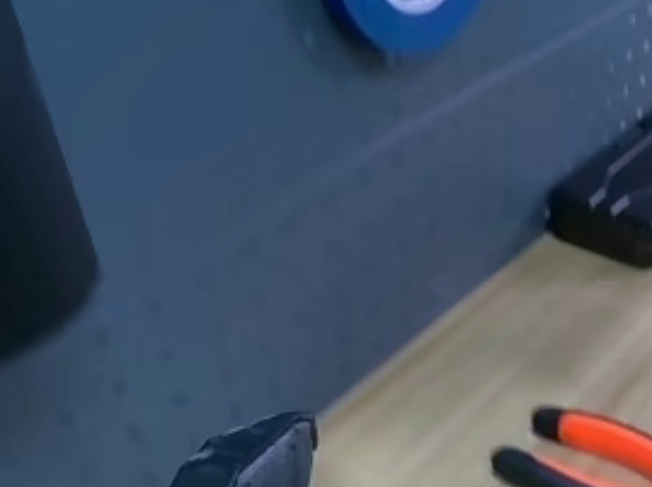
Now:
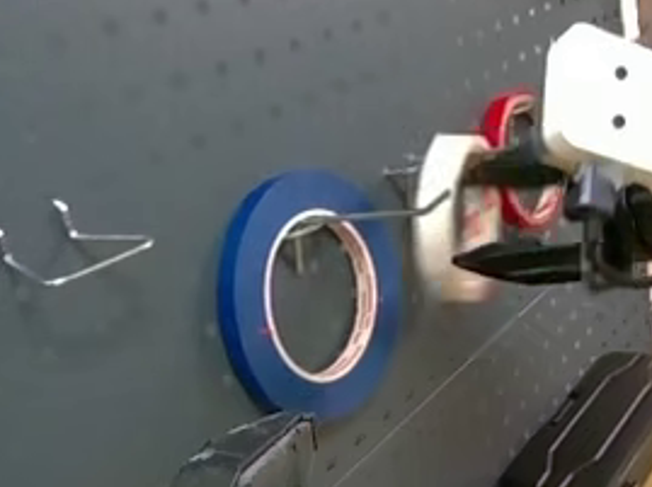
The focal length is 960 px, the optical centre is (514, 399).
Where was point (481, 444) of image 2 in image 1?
[542, 144]
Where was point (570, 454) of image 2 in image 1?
[629, 179]
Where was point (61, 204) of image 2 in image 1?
out of view
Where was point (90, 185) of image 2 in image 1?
out of view
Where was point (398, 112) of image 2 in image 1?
out of view
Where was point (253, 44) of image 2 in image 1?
out of view
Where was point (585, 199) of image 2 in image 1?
moved
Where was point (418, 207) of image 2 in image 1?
out of view
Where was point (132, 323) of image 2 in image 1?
out of view
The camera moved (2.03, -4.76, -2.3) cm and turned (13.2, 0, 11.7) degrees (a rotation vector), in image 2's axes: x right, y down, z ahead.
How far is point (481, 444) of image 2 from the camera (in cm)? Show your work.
Match in image 1: (542, 144)
Lens distortion: small
Without the rotation = (542, 144) rotated by (-13.2, 0, -11.7) degrees = (513, 369)
Parallax in y = 369 - 444 = -75 px
Pixels from centre = 369 - 399 = -30 px
Depth = (focal length · move down - pixels from centre · move ahead) / parallax = (960 · (-4.76) - (-30) · (-2.3)) / (-75) = (-4569.6 - 69) / (-75) = -4638.6 / (-75) = 61.8 cm
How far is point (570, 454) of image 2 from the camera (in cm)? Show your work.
Match in image 1: (629, 179)
Lens distortion: small
Without the rotation = (629, 179) rotated by (-13.2, 0, -11.7) degrees = (602, 384)
Parallax in y = 384 - 454 = -70 px
Pixels from centre = 384 - 399 = -15 px
Depth = (focal length · move down - pixels from centre · move ahead) / parallax = (960 · (-4.76) - (-15) · (-2.3)) / (-70) = (-4569.6 - 34.5) / (-70) = -4604.1 / (-70) = 65.8 cm
